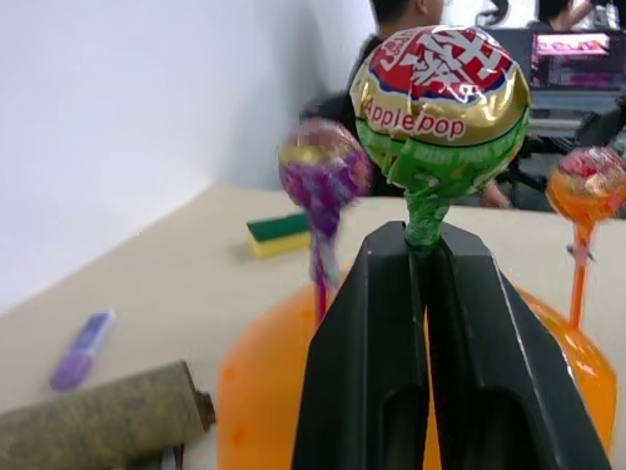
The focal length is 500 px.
<question>What's the minimum gripper opening that fits around the green lollipop?
(A) 31mm
(B) 71mm
(C) 47mm</question>
<answer>(A) 31mm</answer>
<question>What's the distance between the purple marker located at <74, 365> and the green lollipop located at <438, 93>?
(A) 518mm
(B) 296mm
(C) 905mm
(D) 169mm</question>
<answer>(A) 518mm</answer>
<question>Out of the purple marker and the green lollipop, which is closer in?
(A) the green lollipop
(B) the purple marker</question>
<answer>(A) the green lollipop</answer>
